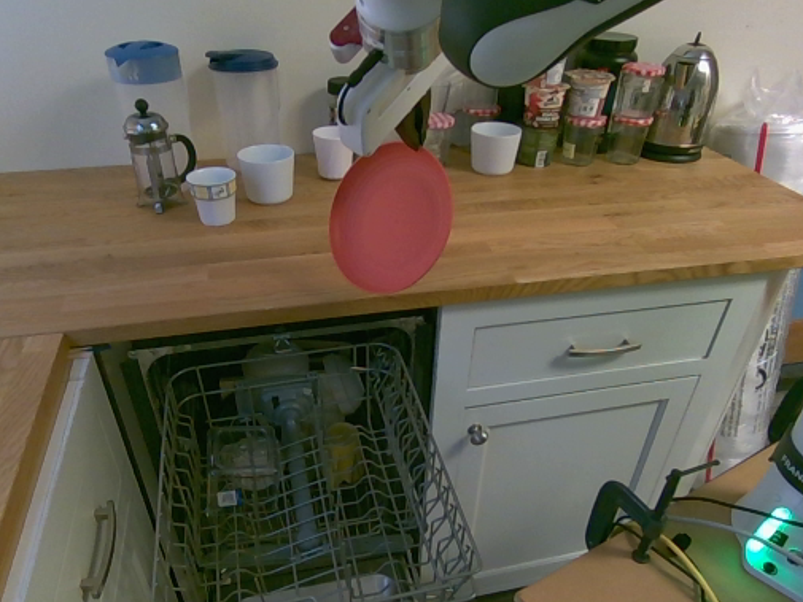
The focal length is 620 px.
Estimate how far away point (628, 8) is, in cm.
44.3
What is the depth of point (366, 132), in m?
0.635
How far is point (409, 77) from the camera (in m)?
0.638
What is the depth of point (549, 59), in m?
0.478
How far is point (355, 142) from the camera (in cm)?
64.4
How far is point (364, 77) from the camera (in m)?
0.599
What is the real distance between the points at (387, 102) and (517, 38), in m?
0.204
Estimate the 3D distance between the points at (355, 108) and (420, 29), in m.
0.092
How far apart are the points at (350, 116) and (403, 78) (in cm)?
7.0
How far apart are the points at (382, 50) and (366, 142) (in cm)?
8.9
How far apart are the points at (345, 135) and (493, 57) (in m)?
0.213
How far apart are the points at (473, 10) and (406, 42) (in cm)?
13.2
